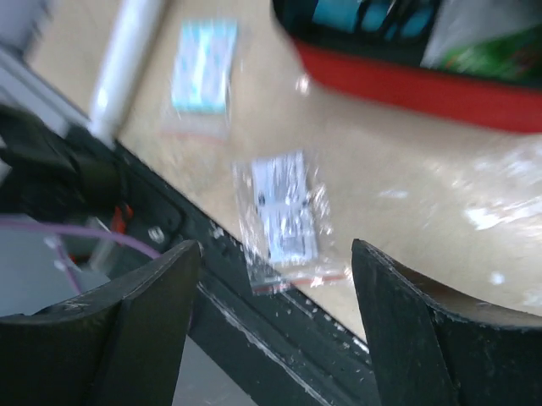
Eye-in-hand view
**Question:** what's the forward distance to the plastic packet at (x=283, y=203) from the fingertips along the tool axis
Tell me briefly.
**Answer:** 12.5 cm in the pointing direction.

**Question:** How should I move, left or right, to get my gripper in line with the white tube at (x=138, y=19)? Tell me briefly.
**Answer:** Hmm, left.

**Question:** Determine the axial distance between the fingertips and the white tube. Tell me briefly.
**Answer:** About 29.1 cm along the axis.

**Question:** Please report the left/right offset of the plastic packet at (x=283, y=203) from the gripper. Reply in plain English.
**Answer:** 0.6 cm right to line up with the plastic packet at (x=283, y=203).

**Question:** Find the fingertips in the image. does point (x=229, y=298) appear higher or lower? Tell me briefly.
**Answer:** In the image, point (x=229, y=298) appears lower than the fingertips.

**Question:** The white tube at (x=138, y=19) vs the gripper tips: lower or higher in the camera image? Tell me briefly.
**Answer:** The white tube at (x=138, y=19) is higher in the camera image.

